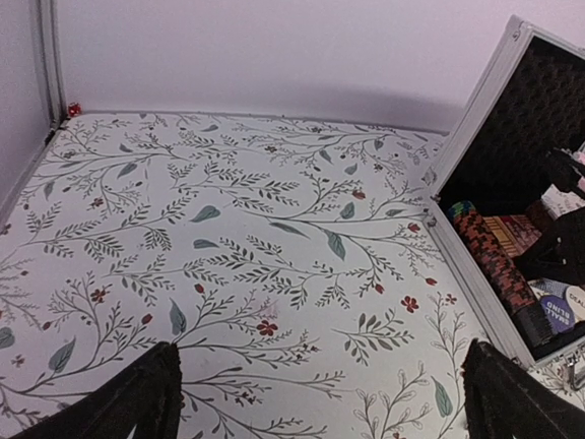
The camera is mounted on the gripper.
### Using clock directions with 12 straight ahead, is the metal handle at (579,378) nearer 3 o'clock or 9 o'clock for someone in front of the camera facing it?
9 o'clock.

### If the hand sits mid-frame, which side of it, left or right, has more room to spare because of the case at (544,93)?
Left.

### Is the metal handle at (579,378) lost if only the left half of the frame is kept?
Yes.

